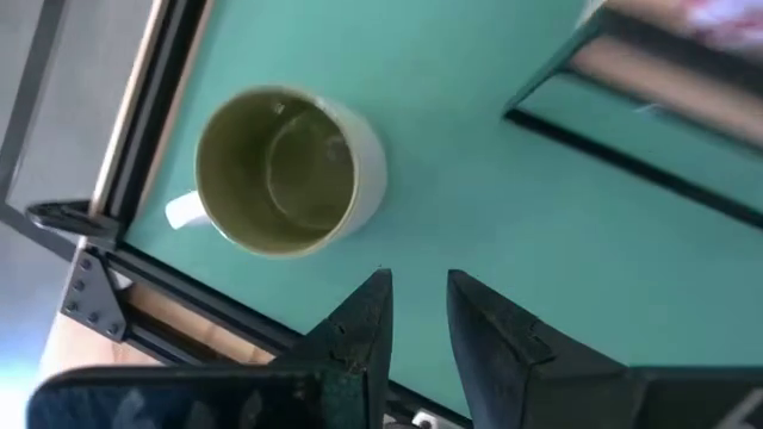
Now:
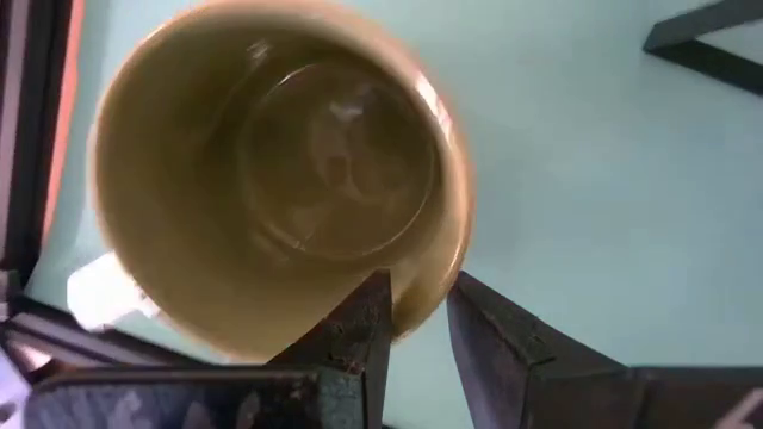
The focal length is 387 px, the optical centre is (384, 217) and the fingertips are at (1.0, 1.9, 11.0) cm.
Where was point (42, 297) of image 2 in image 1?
[133, 242]
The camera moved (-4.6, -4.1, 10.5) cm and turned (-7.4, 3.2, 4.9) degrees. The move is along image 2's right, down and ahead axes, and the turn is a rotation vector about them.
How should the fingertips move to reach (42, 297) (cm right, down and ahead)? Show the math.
Same point in image 1: (133, 242)
Lens distortion: small
With the camera's turn undone = (133, 242) rotated by (7.4, -3.2, -4.9) degrees = (103, 215)
Parallax in y = 215 - 297 = -82 px
Pixels from centre = 215 - 217 = -2 px
Depth = (focal length × move down - pixels from centre × move ahead) / parallax = (387 × (-4.1) - (-2) × 10.5) / (-82) = (-1586.7 - (-21)) / (-82) = -1565.7 / (-82) = 19.1 cm
Right of the camera ≈ -17.1 cm
Down from the camera ≈ 4.0 cm
From the fingertips = (right, down, depth) - fingertips = (-17.1, 4.0, 19.1) - (1.0, 1.9, 11.0) = (-18.1, 2.1, 8.1) cm
If I closed now, would that point be between the fingertips? no
